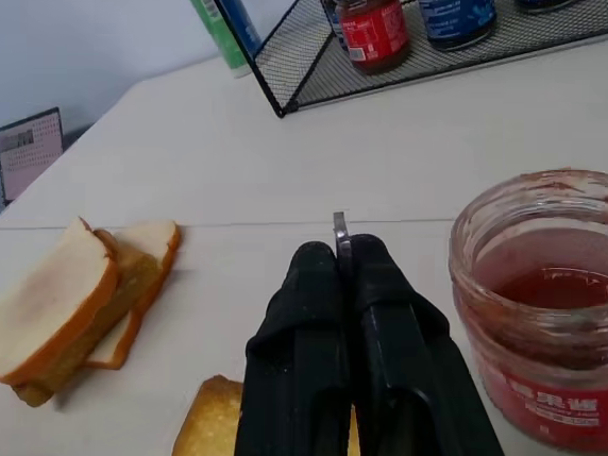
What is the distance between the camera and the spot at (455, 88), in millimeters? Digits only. 326
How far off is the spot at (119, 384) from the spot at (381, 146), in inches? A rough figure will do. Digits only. 10
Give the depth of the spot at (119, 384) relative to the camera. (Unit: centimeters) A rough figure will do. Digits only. 26
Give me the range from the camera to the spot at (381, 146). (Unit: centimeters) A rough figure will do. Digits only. 32
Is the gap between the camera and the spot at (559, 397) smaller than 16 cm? Yes
